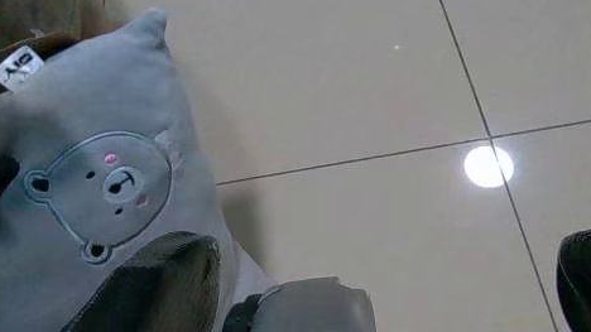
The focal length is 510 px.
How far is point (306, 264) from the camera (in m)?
0.641
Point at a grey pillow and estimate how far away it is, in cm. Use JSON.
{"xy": [115, 176], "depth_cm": 33.7}
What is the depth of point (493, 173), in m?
0.684
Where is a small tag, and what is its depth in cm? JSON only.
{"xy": [23, 62], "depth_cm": 33.3}
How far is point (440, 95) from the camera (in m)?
0.749
